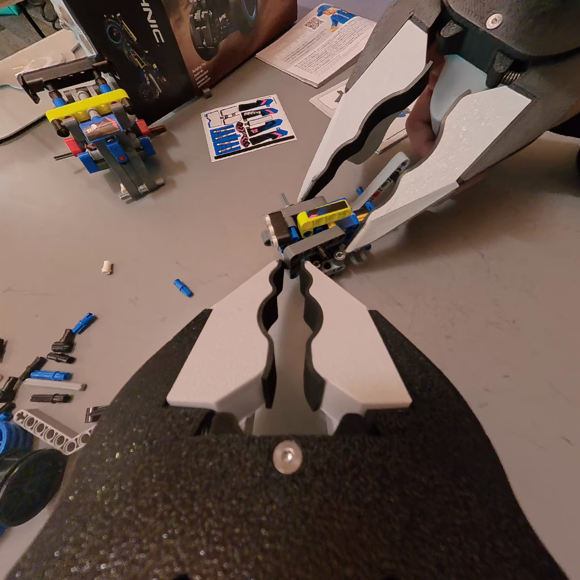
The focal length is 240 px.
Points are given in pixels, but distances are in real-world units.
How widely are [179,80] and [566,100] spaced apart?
30.4 cm

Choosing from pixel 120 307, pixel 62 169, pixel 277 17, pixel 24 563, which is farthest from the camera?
pixel 277 17

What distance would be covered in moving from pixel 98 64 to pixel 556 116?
285mm

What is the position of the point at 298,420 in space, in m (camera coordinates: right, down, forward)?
(0.005, 0.076, 0.142)

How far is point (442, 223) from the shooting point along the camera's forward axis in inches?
7.39

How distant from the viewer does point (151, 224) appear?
0.207 m

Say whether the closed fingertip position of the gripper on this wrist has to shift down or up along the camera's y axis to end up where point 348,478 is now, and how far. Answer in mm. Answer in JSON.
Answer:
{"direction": "down", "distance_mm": 51}

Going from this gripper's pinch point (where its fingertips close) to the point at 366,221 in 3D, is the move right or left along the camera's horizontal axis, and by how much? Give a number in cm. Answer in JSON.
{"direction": "right", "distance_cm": 4.4}

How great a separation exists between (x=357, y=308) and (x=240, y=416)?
5.7 centimetres

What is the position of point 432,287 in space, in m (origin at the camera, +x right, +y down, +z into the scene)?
(0.099, -0.002, 0.168)

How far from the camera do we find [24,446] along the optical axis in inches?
5.54

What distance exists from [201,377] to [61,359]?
156mm

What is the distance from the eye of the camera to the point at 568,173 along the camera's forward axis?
0.648 ft

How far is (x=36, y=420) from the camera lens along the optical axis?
0.470 ft

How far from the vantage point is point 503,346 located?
15.0 centimetres

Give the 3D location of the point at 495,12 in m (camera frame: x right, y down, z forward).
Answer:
(0.090, -0.122, 0.106)

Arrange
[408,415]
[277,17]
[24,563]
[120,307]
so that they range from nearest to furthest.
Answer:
[24,563] → [408,415] → [120,307] → [277,17]

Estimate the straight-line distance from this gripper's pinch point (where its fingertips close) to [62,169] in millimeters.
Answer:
265

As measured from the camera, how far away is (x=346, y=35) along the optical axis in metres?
0.289

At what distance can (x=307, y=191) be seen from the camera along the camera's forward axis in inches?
6.09

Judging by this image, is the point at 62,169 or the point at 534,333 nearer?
the point at 534,333

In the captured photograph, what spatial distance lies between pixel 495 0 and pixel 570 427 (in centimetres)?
21.1

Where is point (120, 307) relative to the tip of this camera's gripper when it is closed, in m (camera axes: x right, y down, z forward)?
(-0.124, 0.027, 0.026)

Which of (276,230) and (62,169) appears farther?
(62,169)

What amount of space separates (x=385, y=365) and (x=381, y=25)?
6.69 inches

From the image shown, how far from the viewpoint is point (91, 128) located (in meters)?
0.170

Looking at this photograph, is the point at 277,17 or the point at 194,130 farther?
the point at 277,17
